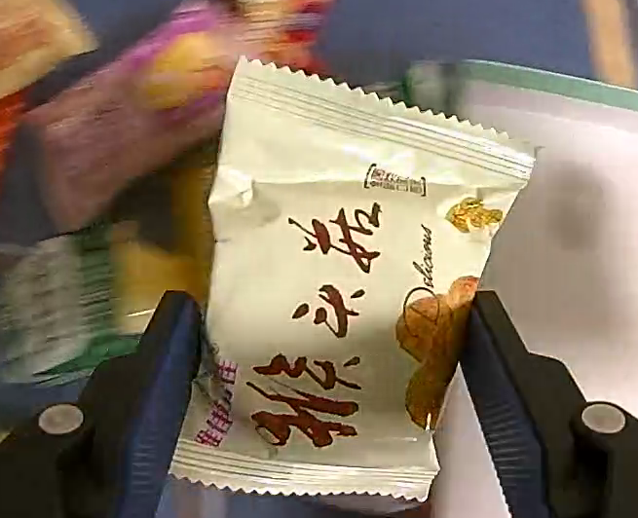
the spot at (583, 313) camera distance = 24.7 centimetres.
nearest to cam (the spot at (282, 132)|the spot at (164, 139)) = The spot at (282, 132).
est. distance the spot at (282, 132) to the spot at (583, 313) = 19.1 centimetres.
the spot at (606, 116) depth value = 27.6 centimetres.
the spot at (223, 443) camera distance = 10.8 centimetres.
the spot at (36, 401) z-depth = 21.5 centimetres.
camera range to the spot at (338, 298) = 10.4 centimetres.
